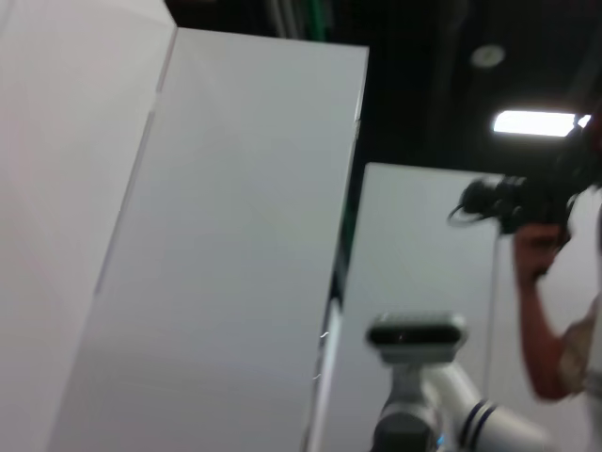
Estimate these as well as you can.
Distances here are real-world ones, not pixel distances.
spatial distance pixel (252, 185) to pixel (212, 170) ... 0.082 metres.
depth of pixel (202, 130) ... 1.106 metres.
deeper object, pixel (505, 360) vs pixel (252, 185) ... Pixel (505, 360).
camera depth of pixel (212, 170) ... 1.071 metres.
